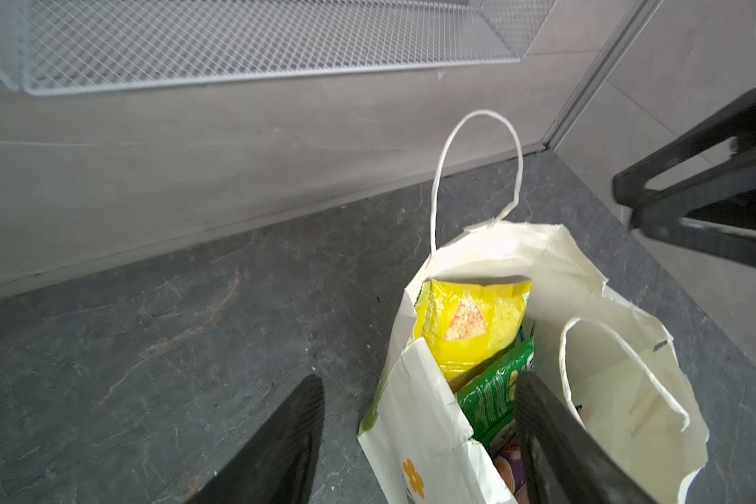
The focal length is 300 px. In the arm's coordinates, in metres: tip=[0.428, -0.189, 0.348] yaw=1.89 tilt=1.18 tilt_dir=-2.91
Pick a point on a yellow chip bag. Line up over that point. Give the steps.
Yellow chip bag: pixel (470, 316)
Where the gripper would land: (354, 469)
Gap right in the picture ≈ 0.080 m
Gap up in the picture ≈ 0.093 m
Picture right, in the arm's axes = (cos(yaw), sin(yaw)) = (cos(1.89), sin(1.89)) = (-0.314, 0.949)
Picture up, in the arm's axes = (-sin(yaw), cos(yaw)) = (-0.949, -0.314)
Move = gap right × picture right + gap up × picture up = 0.080 × (-0.314, 0.949) + 0.093 × (-0.949, -0.314) = (-0.113, 0.047) m
Target = tip + move = (0.428, -0.189) + (-0.113, 0.047) = (0.315, -0.142) m
Length of the move = √((-0.113)² + 0.047²) = 0.122 m
Lined up before the move (within 0.02 m)? 0.122 ≥ 0.02, so no
